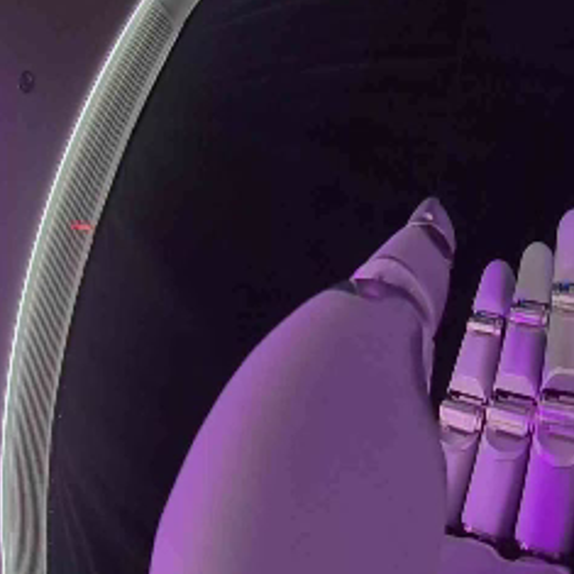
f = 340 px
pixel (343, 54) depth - 78.4 centimetres
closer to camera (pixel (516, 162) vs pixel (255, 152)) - pixel (516, 162)
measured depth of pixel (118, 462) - 90.9 centimetres
